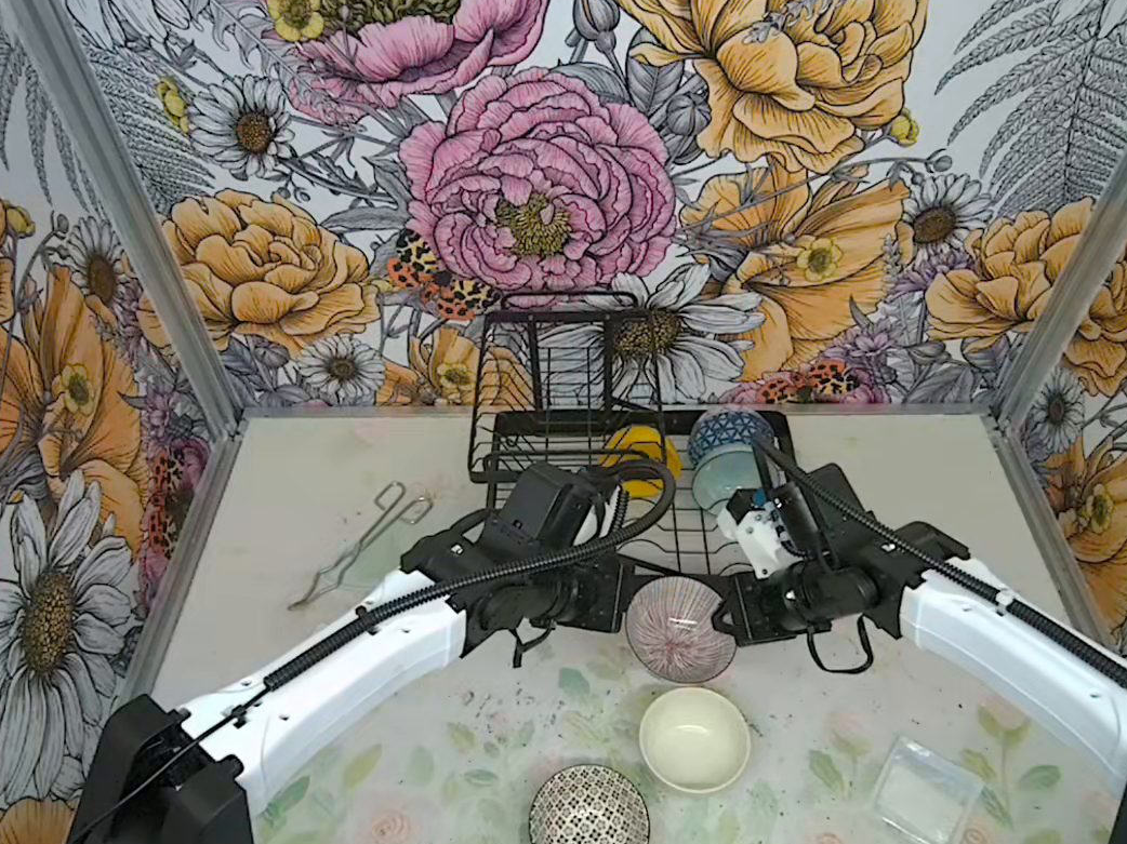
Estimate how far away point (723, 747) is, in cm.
88.7
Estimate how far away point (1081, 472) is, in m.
1.115
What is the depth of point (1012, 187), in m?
1.006
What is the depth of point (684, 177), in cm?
100.2
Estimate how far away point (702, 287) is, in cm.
111.3
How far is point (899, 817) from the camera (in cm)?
85.3
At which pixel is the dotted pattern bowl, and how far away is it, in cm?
(589, 813), 84.7 cm
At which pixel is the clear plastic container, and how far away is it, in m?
(920, 794), 0.877 m
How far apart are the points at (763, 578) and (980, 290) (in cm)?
62.6
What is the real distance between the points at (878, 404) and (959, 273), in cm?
25.0
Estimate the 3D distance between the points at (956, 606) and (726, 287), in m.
0.660
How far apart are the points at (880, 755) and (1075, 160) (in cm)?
73.7
